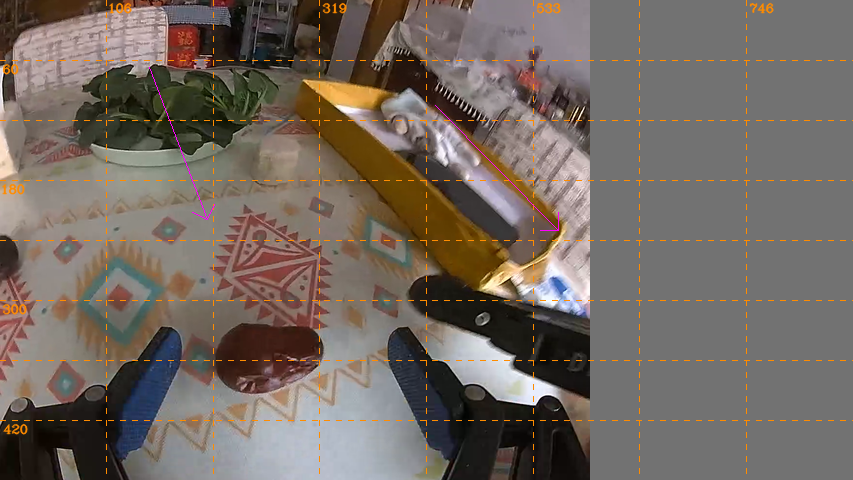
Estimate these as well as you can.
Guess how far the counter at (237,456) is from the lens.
9.7 cm
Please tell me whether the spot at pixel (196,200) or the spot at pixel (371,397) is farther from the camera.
The spot at pixel (196,200)
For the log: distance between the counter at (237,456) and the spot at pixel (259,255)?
11.2 cm
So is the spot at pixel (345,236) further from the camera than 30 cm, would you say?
No
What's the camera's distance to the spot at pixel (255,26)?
287.7 cm
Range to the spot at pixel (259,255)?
17.7 cm
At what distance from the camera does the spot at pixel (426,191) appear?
20.0 cm
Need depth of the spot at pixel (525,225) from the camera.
27.7 cm
